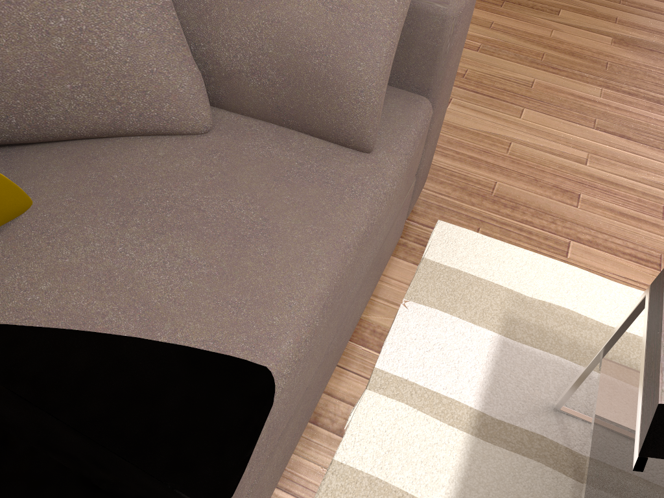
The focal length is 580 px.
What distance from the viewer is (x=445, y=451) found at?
4.48 ft

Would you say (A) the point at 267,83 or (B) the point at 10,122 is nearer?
(B) the point at 10,122

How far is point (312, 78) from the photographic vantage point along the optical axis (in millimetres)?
1127

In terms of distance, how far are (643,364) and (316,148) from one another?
0.73 metres

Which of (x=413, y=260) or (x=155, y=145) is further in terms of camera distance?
(x=413, y=260)

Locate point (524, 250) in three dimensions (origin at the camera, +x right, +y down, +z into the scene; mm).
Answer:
(613, 5, 1826)

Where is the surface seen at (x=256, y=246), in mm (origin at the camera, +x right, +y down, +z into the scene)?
(-132, -4, 1002)

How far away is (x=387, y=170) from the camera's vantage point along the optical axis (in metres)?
1.20

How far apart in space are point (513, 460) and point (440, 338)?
359 mm

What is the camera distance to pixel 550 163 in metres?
2.14

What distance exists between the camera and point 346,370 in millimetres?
1494

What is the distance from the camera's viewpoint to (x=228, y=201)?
1056 millimetres

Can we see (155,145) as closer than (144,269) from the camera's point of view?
No

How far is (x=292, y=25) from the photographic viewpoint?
1.10m

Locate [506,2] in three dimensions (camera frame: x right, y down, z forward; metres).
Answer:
(0.92, -1.30, 3.03)

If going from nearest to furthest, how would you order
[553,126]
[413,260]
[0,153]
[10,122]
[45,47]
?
[45,47]
[10,122]
[0,153]
[413,260]
[553,126]

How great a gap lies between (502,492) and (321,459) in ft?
1.38

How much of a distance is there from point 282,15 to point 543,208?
1245 mm

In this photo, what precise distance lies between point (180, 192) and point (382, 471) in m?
0.78

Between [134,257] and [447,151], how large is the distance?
1457 millimetres

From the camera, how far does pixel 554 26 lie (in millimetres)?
2890

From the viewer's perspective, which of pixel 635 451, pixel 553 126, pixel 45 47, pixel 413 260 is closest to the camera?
pixel 635 451

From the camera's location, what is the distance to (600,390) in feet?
3.96
